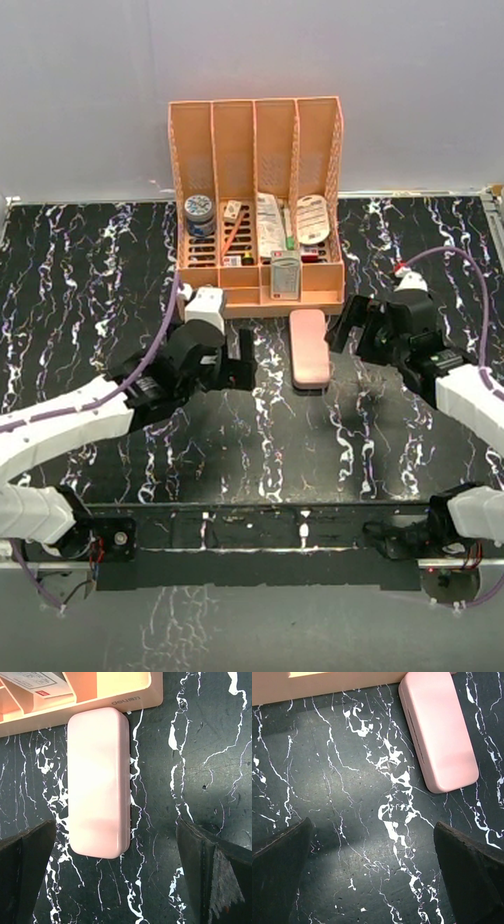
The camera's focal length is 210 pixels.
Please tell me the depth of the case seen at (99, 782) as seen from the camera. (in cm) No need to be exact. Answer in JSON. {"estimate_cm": 22}
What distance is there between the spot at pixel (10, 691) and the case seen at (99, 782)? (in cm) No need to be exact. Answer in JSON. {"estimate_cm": 15}
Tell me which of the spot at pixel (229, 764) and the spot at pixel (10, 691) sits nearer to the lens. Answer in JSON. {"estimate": "spot at pixel (229, 764)"}
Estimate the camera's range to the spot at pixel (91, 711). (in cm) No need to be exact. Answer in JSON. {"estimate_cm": 23}
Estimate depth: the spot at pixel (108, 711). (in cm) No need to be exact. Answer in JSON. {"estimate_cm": 22}
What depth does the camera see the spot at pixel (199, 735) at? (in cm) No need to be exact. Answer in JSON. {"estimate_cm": 21}
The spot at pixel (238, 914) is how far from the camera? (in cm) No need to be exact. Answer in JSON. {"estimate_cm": 7}
